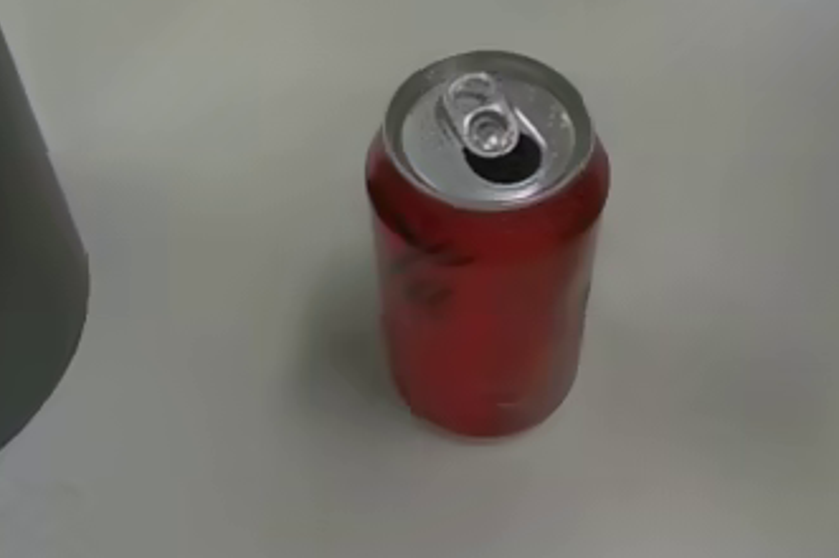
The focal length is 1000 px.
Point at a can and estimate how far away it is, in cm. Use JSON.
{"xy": [490, 204], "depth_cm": 24.8}
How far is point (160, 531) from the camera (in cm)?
32.5
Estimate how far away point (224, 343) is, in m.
0.364
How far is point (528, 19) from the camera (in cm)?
46.7
